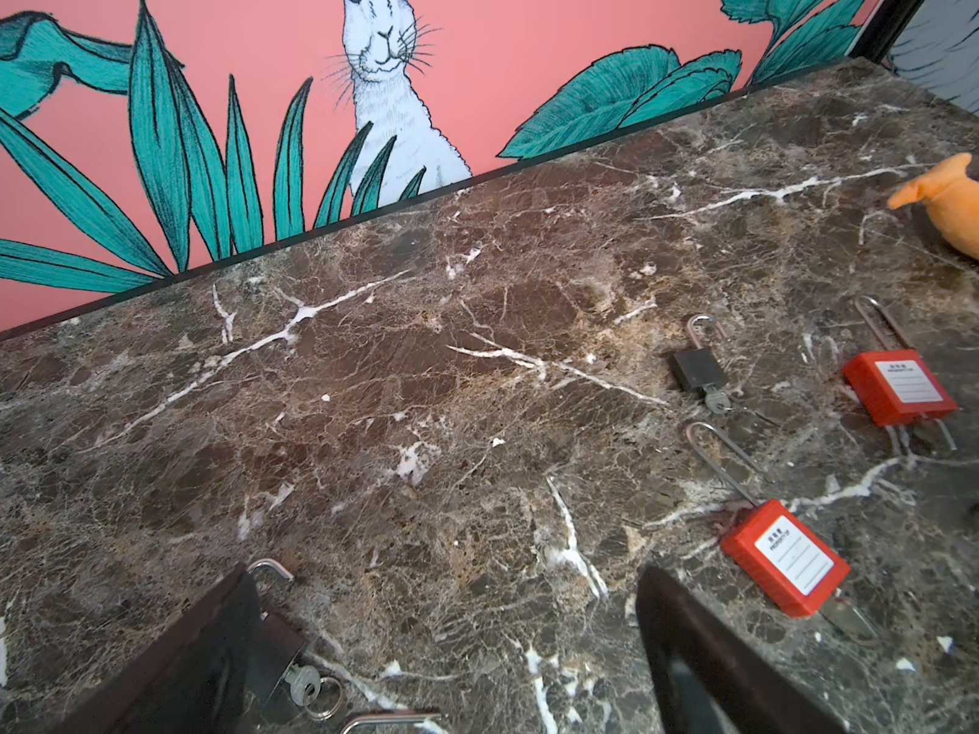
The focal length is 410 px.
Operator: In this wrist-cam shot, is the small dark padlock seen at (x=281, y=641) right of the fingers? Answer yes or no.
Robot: no
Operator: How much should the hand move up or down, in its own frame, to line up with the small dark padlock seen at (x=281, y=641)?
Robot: down by 15.3 centimeters
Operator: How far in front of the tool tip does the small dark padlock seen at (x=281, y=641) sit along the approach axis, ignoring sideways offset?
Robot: 8.0 centimeters
